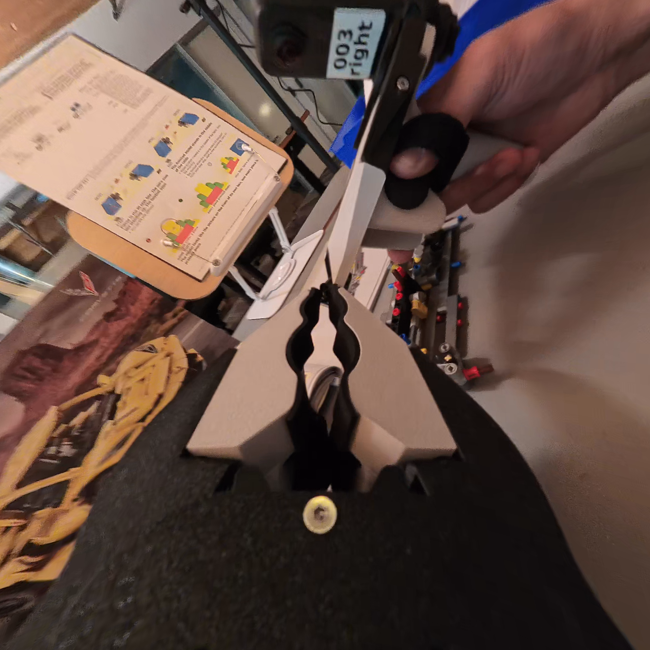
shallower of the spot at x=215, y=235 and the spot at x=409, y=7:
The spot at x=409, y=7
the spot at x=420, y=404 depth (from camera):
8 cm
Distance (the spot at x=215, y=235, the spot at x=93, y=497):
38 cm
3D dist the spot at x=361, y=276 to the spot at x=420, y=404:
28 cm
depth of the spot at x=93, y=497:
30 cm
